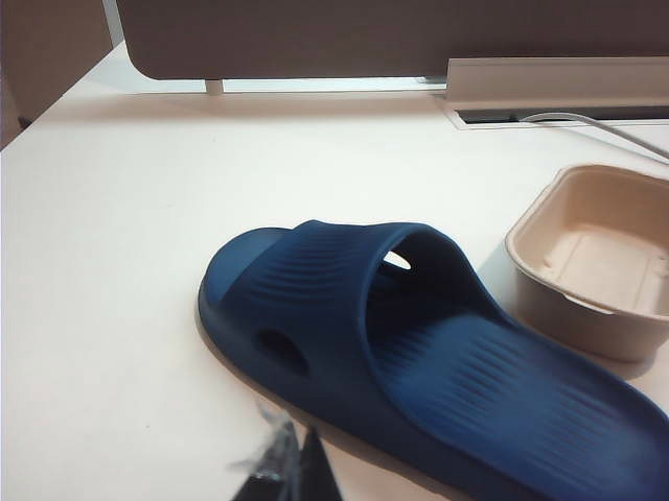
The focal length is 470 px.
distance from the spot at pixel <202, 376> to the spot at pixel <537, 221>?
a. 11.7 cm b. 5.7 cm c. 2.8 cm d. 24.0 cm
d
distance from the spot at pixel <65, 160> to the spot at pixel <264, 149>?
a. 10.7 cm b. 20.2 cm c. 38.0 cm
b
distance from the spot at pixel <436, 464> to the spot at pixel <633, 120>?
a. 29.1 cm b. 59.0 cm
b
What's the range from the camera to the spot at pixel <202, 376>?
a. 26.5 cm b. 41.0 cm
a
